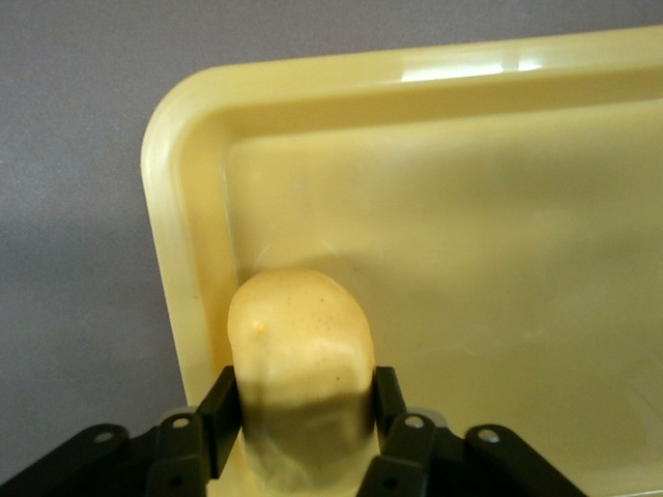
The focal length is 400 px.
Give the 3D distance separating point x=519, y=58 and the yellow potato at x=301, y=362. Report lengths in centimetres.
approx. 14.3 cm
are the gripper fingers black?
Yes, they're black.
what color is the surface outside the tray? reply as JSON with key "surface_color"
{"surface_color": "grey"}
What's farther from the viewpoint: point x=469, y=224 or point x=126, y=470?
point x=469, y=224
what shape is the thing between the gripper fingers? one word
Oval
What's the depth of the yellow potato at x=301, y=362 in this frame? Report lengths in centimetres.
approx. 13.1 cm
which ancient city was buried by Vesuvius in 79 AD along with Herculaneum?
Pompeii
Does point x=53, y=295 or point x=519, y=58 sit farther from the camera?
point x=53, y=295
